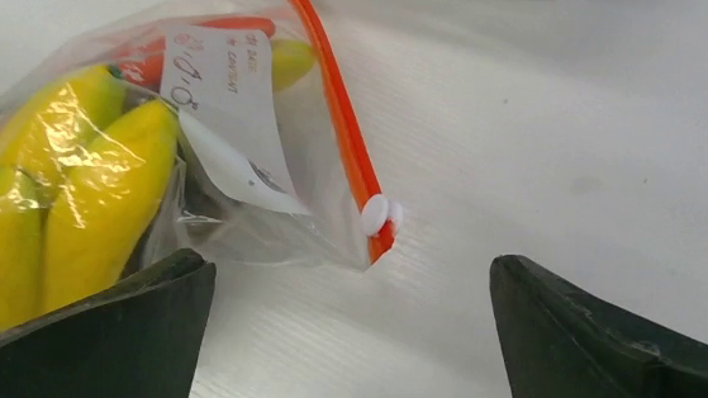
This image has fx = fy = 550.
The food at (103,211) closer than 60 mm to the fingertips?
No
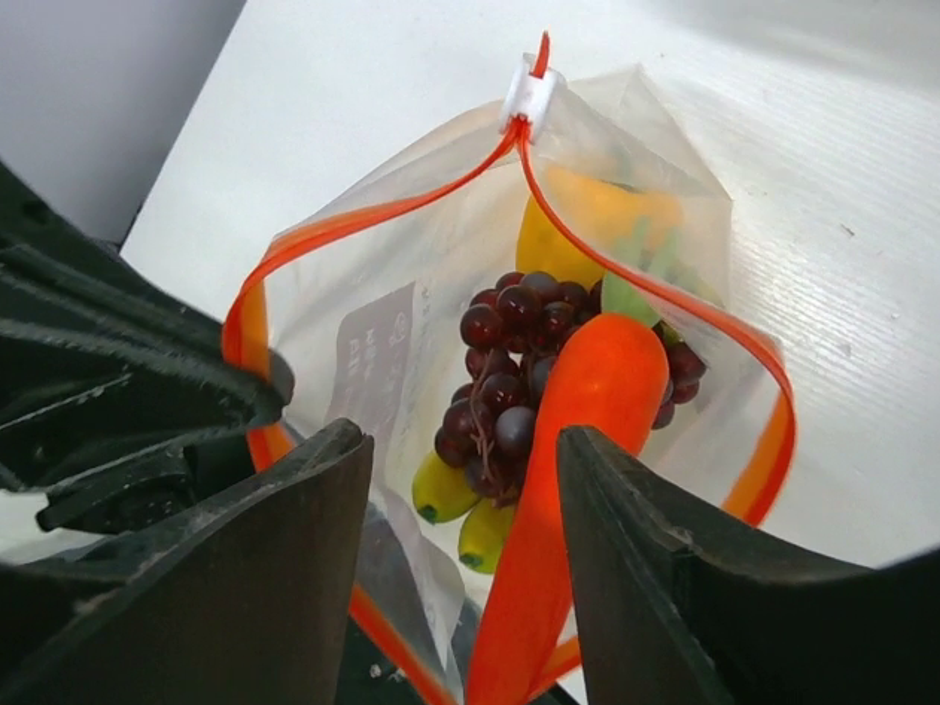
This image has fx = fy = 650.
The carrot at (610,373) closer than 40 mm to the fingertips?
No
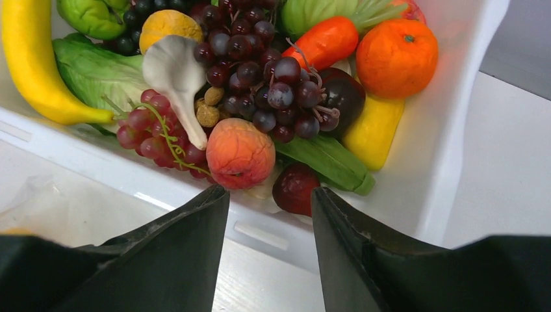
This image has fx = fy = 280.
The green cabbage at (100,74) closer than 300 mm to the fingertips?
Yes
